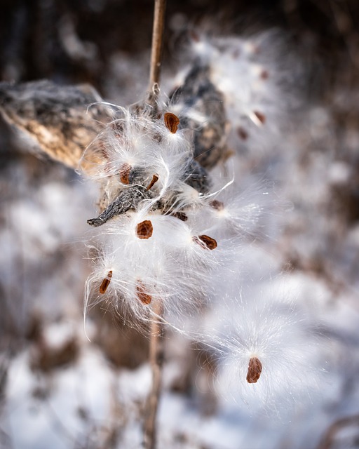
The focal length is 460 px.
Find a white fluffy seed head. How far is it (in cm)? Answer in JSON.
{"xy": [273, 353], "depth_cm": 12.6}
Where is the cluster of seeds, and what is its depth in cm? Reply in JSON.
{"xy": [182, 196], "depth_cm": 12.8}
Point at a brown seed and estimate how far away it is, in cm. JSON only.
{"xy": [254, 370], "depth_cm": 11.7}
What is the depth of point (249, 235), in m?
0.147
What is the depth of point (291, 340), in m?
0.131
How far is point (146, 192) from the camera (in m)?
0.123
